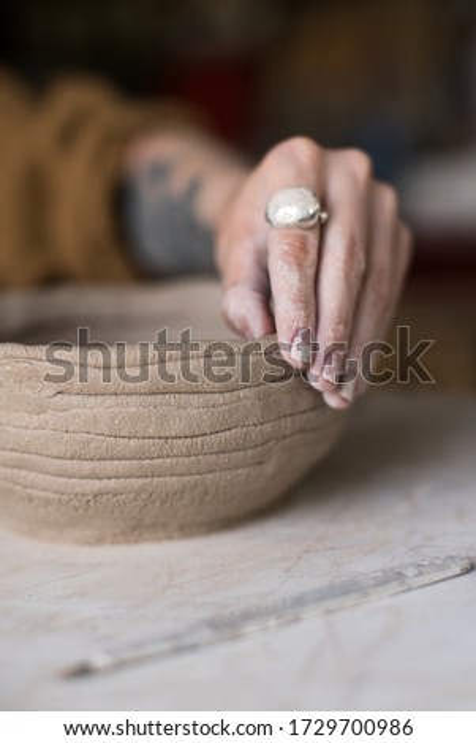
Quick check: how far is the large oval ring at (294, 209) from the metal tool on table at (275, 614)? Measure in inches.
Looks like 6.5 in.

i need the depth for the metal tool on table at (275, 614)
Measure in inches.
It's 21.4 in away.

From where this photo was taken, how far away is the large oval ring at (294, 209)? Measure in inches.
24.8 in.

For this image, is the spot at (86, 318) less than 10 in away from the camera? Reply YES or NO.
NO.

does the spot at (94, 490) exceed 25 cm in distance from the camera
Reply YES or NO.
YES.

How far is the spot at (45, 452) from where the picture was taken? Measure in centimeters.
I'd estimate 58.2 cm.

